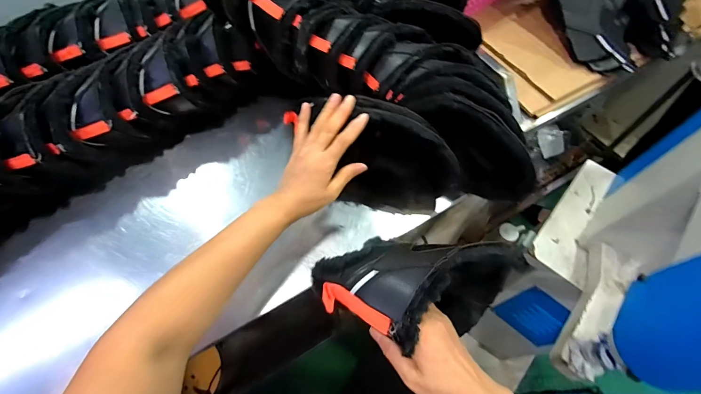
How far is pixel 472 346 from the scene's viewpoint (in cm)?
108.7

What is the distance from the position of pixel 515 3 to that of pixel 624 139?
94.7 cm

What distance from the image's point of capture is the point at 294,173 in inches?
16.37

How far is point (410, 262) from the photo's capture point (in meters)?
0.320

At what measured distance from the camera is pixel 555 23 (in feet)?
2.367

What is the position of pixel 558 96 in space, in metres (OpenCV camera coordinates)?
(0.380, -0.184, 0.608)

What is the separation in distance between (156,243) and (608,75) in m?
0.861

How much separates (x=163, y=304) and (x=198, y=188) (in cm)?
27.6

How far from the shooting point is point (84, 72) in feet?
1.602

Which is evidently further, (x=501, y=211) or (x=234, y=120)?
(x=501, y=211)

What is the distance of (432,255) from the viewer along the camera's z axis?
12.71 inches

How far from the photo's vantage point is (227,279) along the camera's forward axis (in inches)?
14.28

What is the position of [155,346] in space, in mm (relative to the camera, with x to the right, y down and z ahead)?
(-176, 135, 300)

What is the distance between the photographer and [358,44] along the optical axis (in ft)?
1.628

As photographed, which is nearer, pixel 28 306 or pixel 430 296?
pixel 430 296

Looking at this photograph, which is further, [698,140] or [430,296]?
[698,140]

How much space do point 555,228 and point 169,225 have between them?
0.696m

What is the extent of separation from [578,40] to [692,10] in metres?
0.371

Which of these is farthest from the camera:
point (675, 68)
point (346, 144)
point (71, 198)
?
point (675, 68)

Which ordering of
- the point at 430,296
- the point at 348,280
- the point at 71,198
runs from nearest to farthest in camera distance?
the point at 430,296 → the point at 348,280 → the point at 71,198

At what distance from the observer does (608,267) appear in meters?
0.565

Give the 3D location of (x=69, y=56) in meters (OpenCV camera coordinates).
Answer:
(-0.453, -0.226, 0.536)

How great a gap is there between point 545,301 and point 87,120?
2.951 ft
